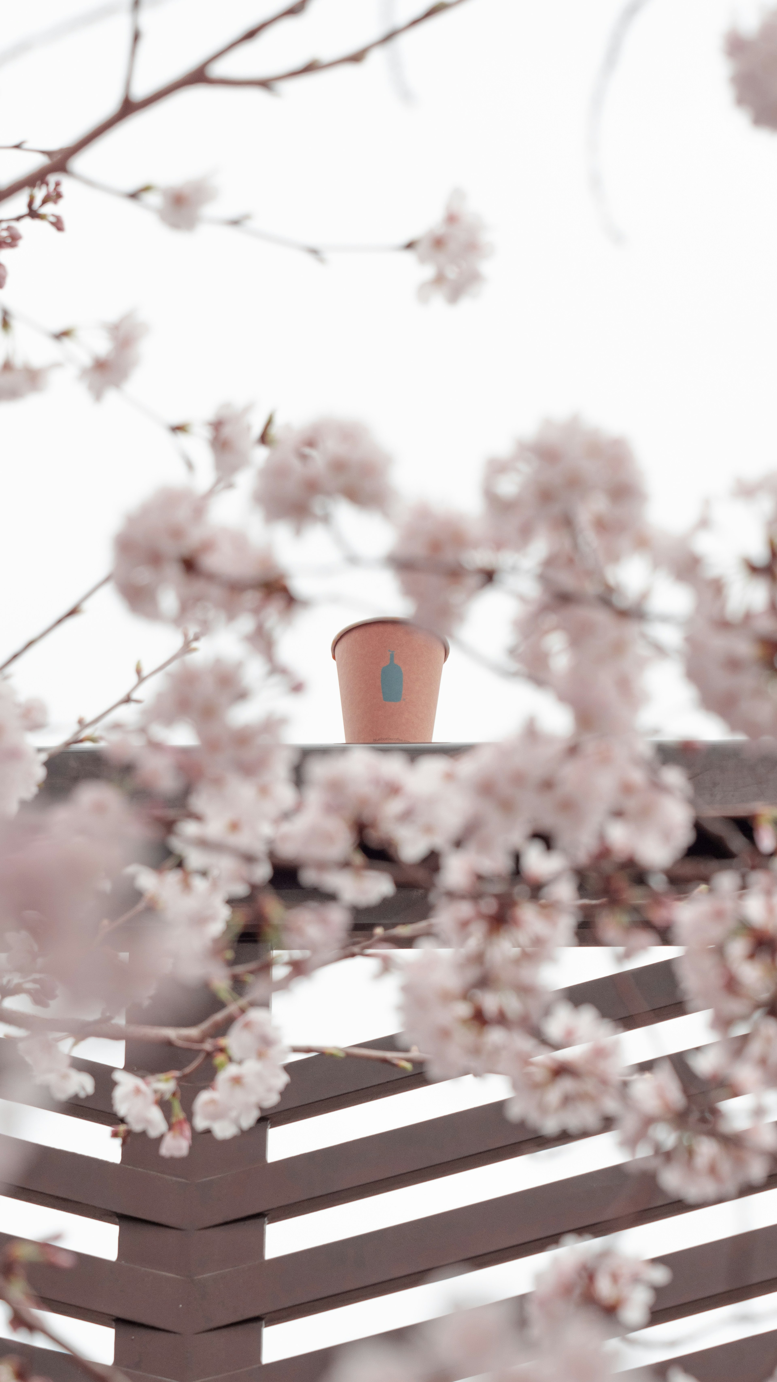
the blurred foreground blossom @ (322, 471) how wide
Approximately 7 cm.
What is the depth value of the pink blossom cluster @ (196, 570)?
Approximately 64 cm.
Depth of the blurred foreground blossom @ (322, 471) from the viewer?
Approximately 66 cm.
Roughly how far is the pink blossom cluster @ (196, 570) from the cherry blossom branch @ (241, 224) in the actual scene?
Approximately 26 cm.
